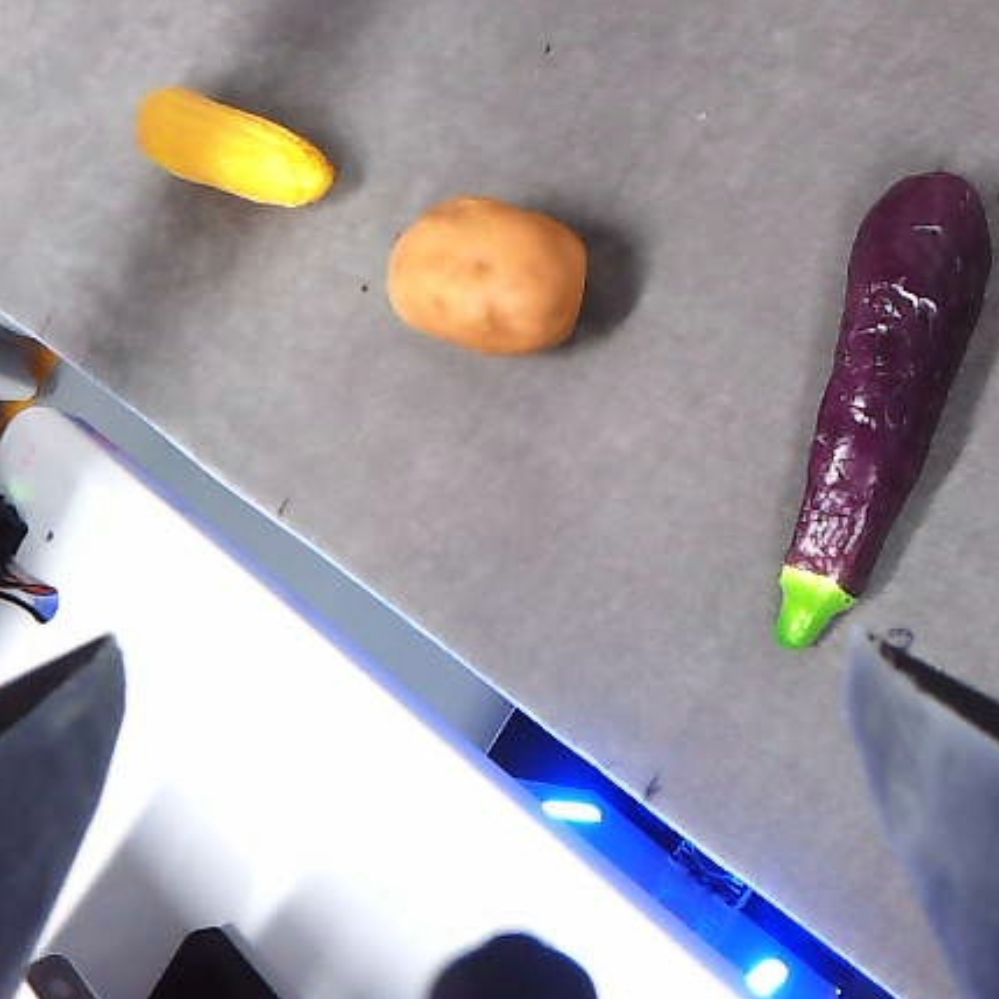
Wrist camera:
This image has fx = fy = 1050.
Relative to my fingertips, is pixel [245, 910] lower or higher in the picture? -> lower
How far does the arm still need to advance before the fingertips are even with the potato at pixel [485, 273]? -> about 293 mm
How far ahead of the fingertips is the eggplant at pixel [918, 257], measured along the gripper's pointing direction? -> about 231 mm
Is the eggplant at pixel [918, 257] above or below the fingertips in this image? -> above
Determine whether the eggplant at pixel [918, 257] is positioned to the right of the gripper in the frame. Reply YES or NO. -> YES
